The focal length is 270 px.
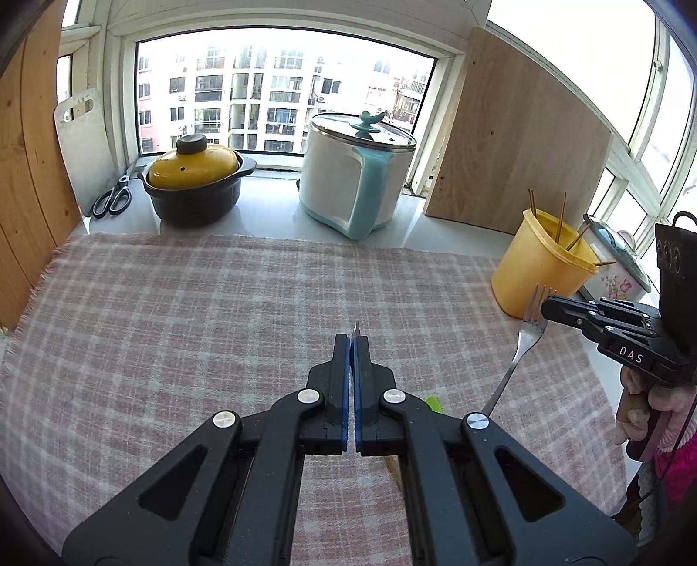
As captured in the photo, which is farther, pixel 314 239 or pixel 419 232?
pixel 419 232

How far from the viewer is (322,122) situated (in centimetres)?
33.8

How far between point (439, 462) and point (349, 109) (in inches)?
23.13

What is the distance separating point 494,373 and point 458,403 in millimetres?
73

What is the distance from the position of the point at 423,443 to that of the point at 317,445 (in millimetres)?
30

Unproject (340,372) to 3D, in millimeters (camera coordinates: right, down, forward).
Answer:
(-3, 35, 91)

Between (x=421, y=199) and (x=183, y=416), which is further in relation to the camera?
(x=421, y=199)

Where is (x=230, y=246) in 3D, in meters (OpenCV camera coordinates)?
(-0.162, -0.040, 0.339)

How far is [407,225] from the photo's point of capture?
1.554ft

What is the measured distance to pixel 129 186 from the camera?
15.54 inches

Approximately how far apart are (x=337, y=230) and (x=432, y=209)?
22.2cm

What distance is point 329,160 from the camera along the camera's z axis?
341mm

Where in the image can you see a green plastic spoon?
(434, 403)

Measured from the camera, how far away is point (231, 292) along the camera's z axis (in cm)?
28.9

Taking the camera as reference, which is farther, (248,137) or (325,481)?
(248,137)

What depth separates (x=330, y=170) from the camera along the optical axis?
13.75 inches

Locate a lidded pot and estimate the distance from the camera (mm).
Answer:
(196, 185), 301 mm

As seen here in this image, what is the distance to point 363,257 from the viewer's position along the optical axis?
0.381 metres

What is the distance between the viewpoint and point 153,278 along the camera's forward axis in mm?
270

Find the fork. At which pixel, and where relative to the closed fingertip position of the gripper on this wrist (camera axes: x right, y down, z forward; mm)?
(529, 331), offset (161, 15, 66)
